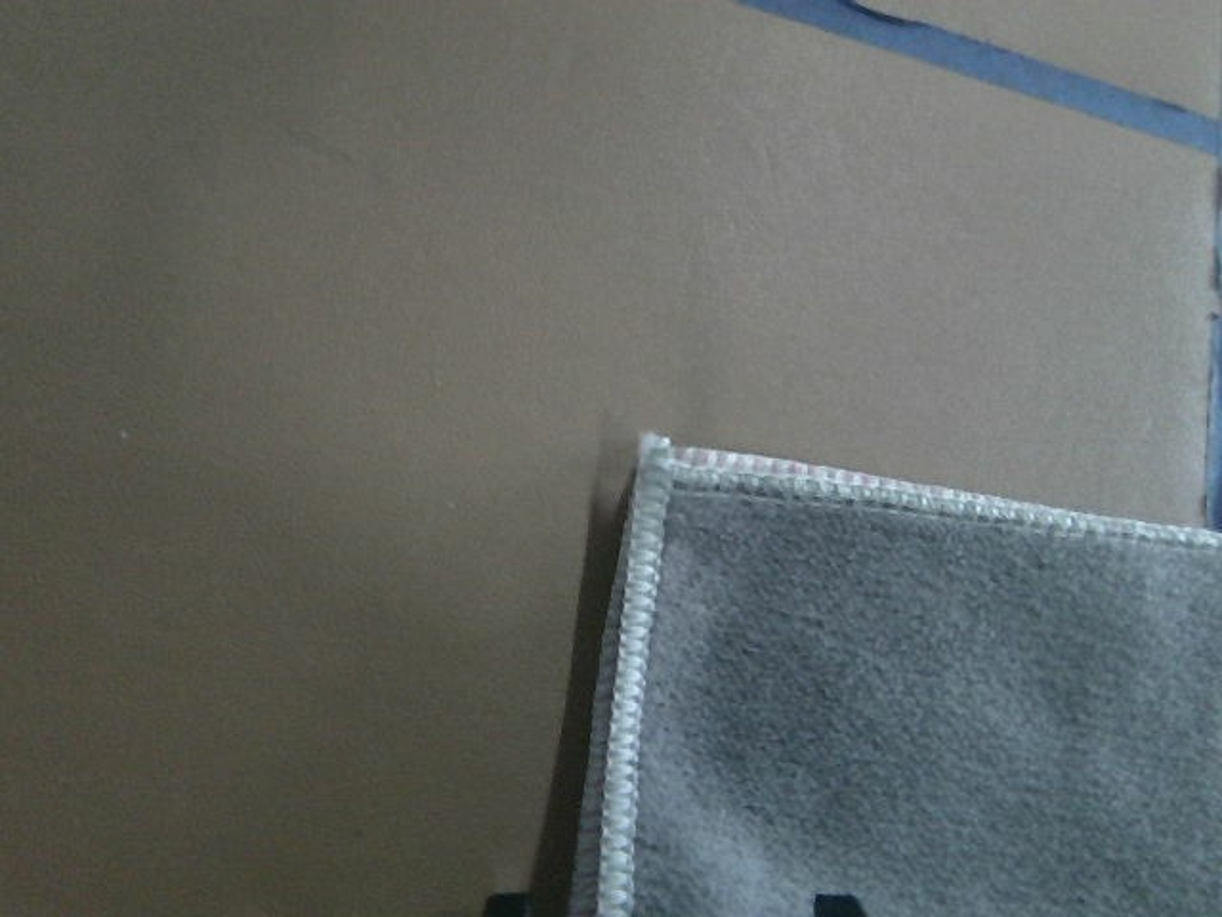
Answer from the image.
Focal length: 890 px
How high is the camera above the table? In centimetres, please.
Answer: 17.1
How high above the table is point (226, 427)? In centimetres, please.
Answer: 0.0
